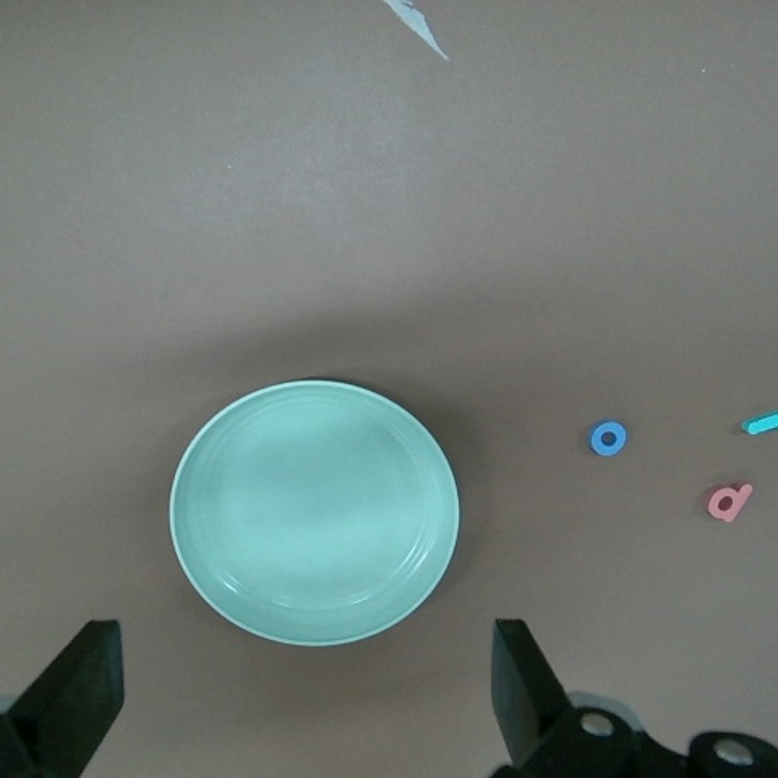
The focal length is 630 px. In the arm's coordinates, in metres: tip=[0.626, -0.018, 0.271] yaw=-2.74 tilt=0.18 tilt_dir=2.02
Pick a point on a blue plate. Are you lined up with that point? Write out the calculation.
Blue plate: at (316, 498)
Going straight down, the gripper lands at: (328, 386)
Offset right in the image ≈ -0.011 m
Offset up in the image ≈ -0.087 m
Image right, in the arm's axes = (cos(yaw), sin(yaw)) = (cos(-2.74), sin(-2.74)) = (-0.920, -0.391)
Image up, in the arm's axes = (-sin(yaw), cos(yaw)) = (0.391, -0.920)
Move = offset right × image right + offset up × image up = -0.011 × (-0.920, -0.391) + (-0.087) × (0.391, -0.920) = (-0.024, 0.084) m
Goal = tip + move = (0.626, -0.018) + (-0.024, 0.084) = (0.602, 0.066) m
Distance to move = √((-0.024)² + 0.084²) = 0.087 m
Lined up (within 0.02 m)? 0.087 ≥ 0.02, so no
